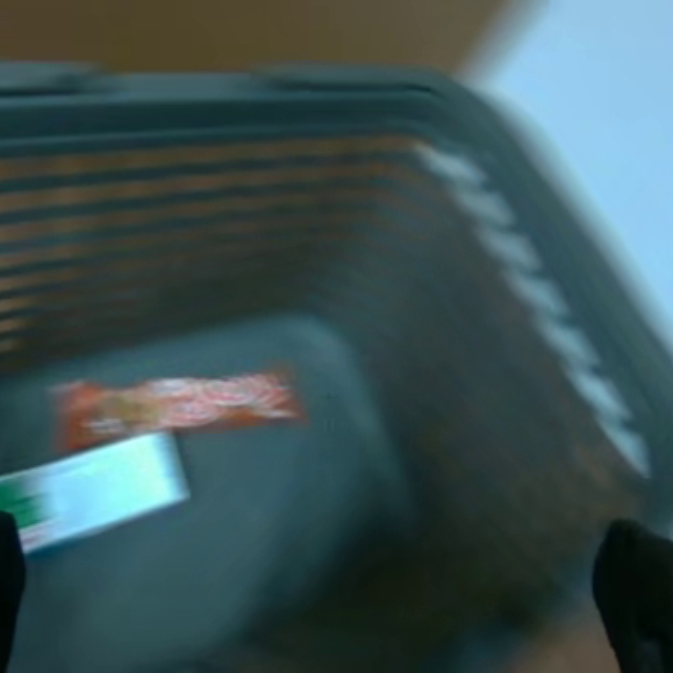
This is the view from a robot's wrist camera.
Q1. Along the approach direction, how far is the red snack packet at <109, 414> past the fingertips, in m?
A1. The forward offset of the red snack packet at <109, 414> from the gripper's fingertips along the gripper's pointing direction is 0.308 m.

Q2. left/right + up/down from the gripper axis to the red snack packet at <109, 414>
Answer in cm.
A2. To line the gripper up with the red snack packet at <109, 414> in its own frame, it should move 15.3 cm left and 17.7 cm down.

